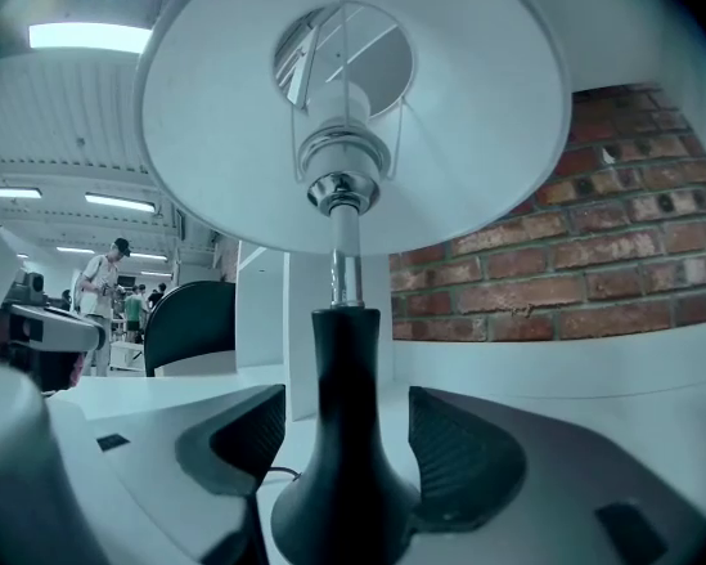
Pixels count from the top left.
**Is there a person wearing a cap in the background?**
Yes, on the left.

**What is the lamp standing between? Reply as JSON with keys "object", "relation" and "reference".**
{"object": "lamp", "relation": "between", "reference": "gripper fingers"}

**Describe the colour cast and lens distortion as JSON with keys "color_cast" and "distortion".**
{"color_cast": "bluish-green", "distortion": "wide-angle fisheye"}

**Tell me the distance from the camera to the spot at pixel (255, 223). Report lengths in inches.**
~5.2 inches

